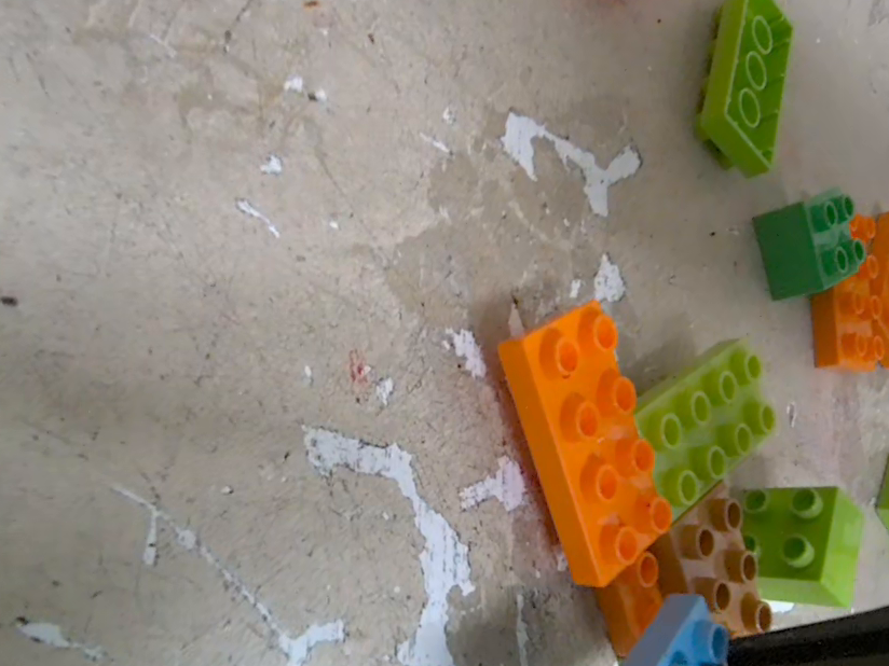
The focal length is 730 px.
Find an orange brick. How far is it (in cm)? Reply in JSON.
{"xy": [592, 458], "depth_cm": 18.5}
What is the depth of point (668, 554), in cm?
20.6
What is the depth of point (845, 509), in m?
0.236
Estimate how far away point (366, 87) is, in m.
0.178
